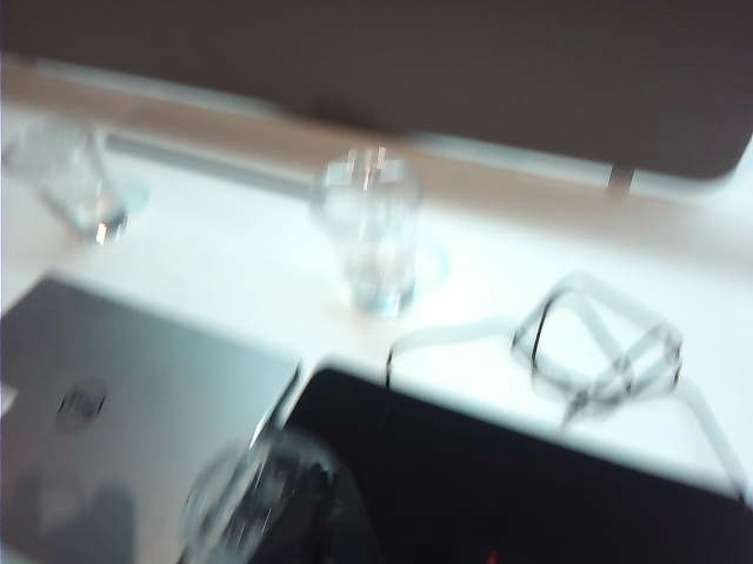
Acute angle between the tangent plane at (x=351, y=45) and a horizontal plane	83 deg
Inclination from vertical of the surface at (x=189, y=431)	89 deg
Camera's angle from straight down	41 deg
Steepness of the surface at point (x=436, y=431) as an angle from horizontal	1 deg
